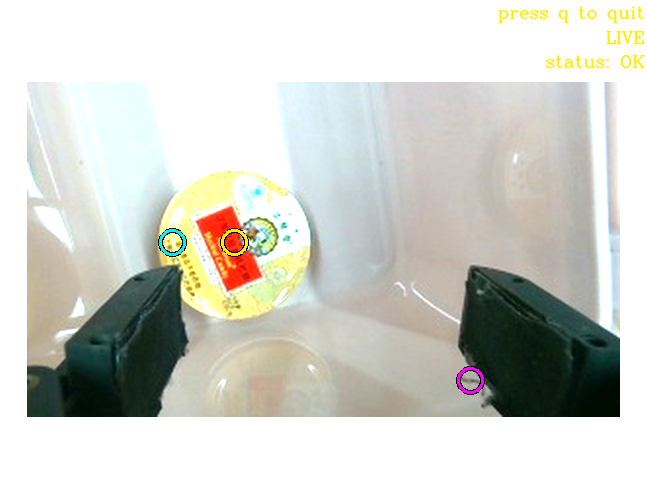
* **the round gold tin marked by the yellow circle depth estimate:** 7.5in
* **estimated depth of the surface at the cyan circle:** 7.2in
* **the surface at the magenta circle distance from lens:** 4.7in
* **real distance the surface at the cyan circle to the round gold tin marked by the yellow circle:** 1.1in
